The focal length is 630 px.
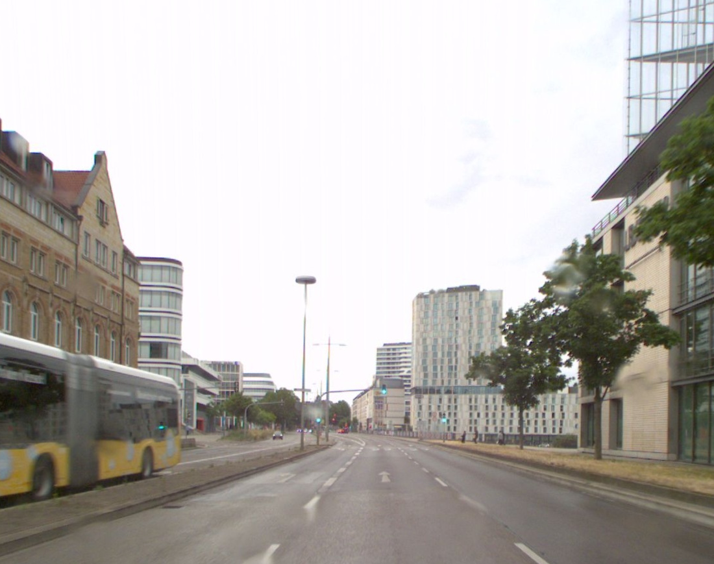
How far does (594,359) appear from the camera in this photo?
26881mm

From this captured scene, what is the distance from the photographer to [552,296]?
2855 cm

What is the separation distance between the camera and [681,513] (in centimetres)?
1011

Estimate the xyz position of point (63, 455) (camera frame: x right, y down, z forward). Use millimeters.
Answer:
(-6407, 3700, 13412)

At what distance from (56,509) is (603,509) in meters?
9.99

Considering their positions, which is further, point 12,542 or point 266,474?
point 266,474

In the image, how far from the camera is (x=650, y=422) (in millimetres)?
33110

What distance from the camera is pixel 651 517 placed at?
33.8ft

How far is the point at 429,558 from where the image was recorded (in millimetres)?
7078

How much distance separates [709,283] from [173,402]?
2415cm

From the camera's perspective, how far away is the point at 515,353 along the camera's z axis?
42.1 metres

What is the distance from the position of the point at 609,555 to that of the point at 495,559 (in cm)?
141

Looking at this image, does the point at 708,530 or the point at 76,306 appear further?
the point at 76,306

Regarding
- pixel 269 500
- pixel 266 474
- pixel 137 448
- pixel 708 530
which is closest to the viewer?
pixel 708 530

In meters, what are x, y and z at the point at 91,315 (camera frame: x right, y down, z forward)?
(-19.10, 2.54, 46.39)

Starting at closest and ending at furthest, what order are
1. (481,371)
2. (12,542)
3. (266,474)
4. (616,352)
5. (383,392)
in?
(12,542)
(266,474)
(616,352)
(481,371)
(383,392)

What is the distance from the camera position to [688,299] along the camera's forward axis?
31390 mm

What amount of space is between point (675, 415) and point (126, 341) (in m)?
41.8

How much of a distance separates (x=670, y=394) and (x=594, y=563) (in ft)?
92.3

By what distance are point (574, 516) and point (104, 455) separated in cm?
1142

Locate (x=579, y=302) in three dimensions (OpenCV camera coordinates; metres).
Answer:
(8.77, 0.83, 25.12)

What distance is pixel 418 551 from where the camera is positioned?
7.44 metres

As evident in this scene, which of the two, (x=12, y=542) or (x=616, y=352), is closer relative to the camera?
(x=12, y=542)
